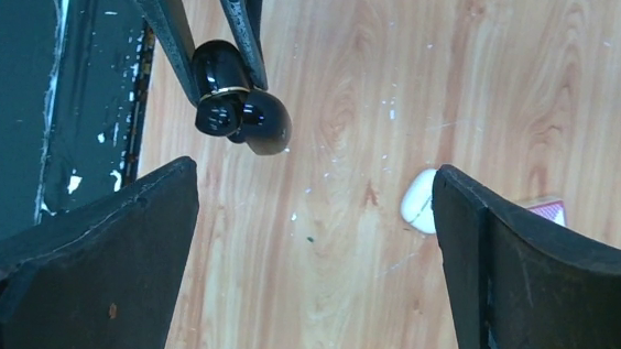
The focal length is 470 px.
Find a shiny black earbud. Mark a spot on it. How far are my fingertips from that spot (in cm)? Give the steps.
Where the fingertips would meet: at (314, 171), depth ≈ 14.9 cm
Shiny black earbud: at (242, 113), depth ≈ 18.8 cm
Ahead = object depth − fingertip depth = 18.8 − 14.9 = 3.9 cm
Right of the fingertips ≈ -3.0 cm
Down from the fingertips ≈ -1.8 cm
Straight-line distance = √(ahead² + right² + down²) = √(3.9² + (-3.0)² + (-1.8)²) = 5.2 cm
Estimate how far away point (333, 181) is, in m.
0.419
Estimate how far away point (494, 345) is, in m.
0.091
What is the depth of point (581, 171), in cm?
44.7
